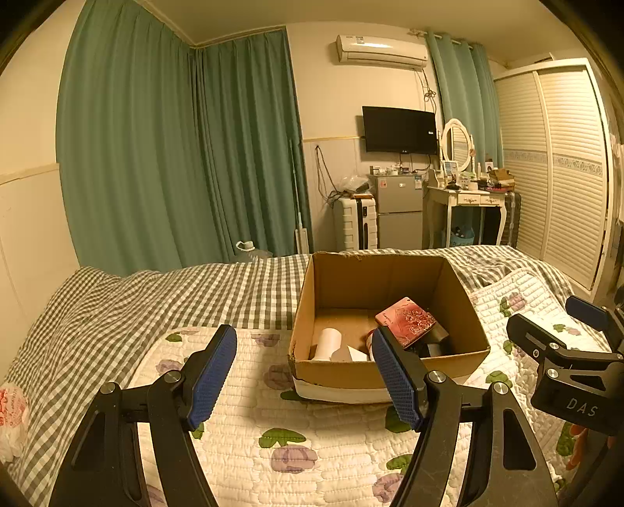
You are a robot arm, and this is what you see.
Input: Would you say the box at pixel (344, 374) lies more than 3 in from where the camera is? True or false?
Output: true
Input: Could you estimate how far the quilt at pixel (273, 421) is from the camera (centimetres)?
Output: 23.8 cm or so.
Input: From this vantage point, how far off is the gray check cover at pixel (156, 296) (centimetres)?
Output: I'd estimate 46.5 cm.
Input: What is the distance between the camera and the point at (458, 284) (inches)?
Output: Roughly 10.9 in.
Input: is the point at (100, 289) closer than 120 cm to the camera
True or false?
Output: true
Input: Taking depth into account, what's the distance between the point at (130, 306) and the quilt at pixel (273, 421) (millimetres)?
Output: About 412 mm apart.
